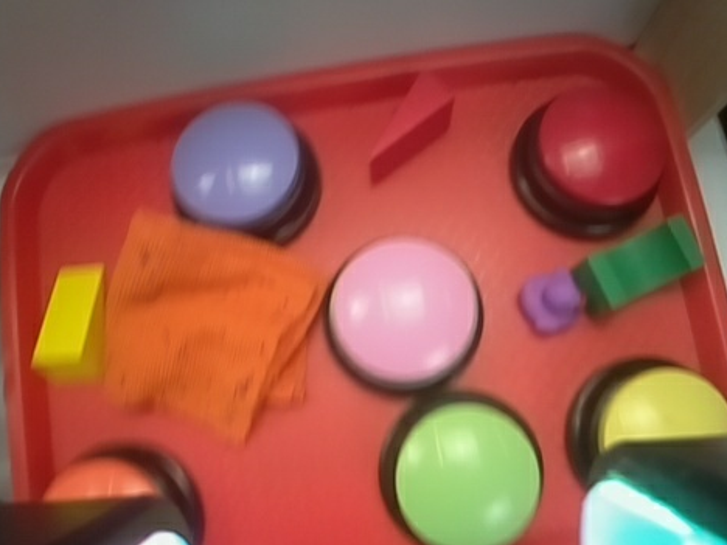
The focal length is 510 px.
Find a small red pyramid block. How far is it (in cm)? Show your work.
Position in the image: (423, 117)
Edge pixels: (387, 174), (442, 86)
Span in pixels = √((442 - 387)² + (174 - 86)²) = 104 px
Actual span ≈ 5.7 cm
Depth = focal length × actual span / span in pixels = 510 × 5.7 / 104 = 28.0 cm
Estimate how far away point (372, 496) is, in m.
0.279
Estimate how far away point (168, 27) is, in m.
0.254
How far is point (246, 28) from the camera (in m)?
0.265
